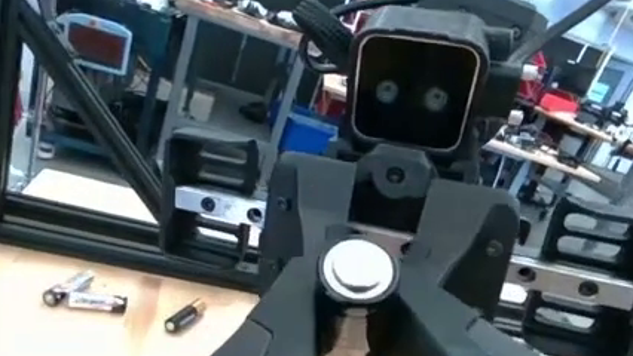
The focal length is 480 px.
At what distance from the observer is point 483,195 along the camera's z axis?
15.9 cm

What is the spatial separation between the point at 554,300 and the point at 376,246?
0.121 meters

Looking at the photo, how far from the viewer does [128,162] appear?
45.6 cm

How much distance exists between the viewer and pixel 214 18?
2.334m

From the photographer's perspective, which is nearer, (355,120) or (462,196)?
(462,196)

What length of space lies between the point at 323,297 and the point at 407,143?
11.7 cm

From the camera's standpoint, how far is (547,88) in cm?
418.1

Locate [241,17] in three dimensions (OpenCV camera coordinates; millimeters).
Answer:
(-368, -785, 2355)

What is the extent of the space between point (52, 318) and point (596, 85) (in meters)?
4.810

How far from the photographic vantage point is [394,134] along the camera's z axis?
19.3cm

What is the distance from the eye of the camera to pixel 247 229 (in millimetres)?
195

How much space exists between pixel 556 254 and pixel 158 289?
1.300ft

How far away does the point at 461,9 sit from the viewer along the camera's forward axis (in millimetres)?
231

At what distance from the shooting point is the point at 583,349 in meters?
0.174

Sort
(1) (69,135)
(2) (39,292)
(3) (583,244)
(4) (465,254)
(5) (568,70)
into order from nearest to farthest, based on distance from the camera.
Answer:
(4) (465,254) → (3) (583,244) → (2) (39,292) → (1) (69,135) → (5) (568,70)

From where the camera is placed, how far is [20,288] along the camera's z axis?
41.2 centimetres

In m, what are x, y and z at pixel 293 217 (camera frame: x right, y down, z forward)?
(-0.008, 0.013, 0.160)

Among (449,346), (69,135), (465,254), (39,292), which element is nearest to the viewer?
(449,346)

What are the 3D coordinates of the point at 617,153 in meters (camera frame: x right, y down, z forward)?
(2.084, -0.168, 3.408)

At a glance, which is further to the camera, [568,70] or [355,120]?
[568,70]

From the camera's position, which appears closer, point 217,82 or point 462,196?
point 462,196

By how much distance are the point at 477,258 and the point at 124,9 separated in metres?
2.477

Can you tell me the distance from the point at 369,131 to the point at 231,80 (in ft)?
10.746
